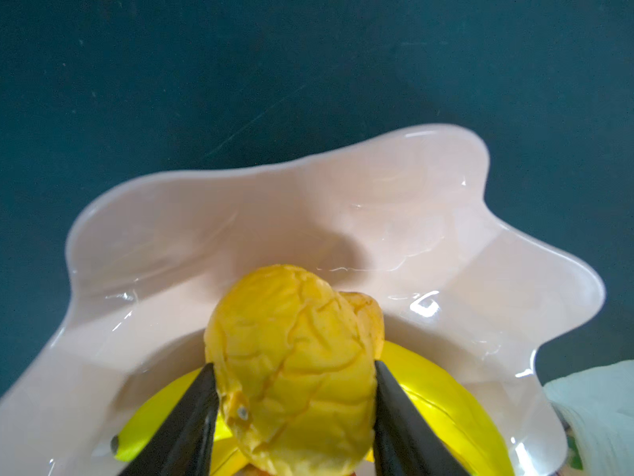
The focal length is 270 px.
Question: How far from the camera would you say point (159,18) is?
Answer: about 101 millimeters

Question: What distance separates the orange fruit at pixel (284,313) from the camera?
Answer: about 82 millimeters

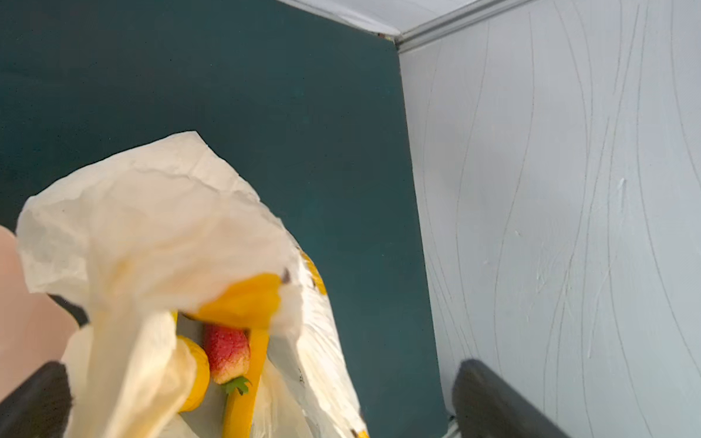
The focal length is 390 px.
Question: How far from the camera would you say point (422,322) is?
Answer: about 820 millimeters

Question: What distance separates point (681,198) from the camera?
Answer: about 647 millimeters

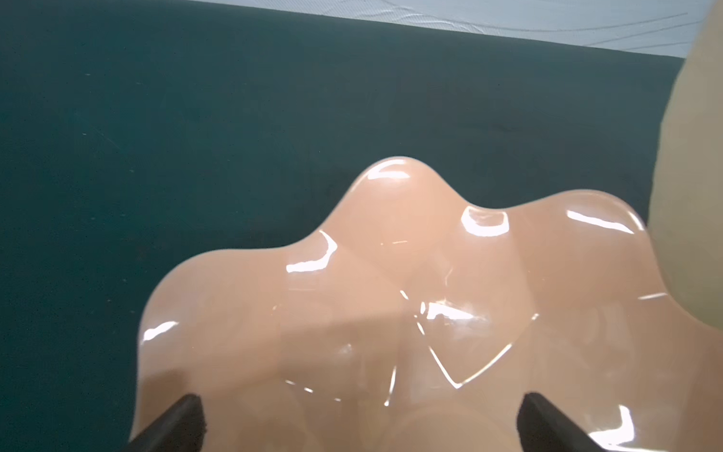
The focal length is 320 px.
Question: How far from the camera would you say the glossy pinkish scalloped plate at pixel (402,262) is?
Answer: about 154 millimeters

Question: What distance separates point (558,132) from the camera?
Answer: about 299 millimeters

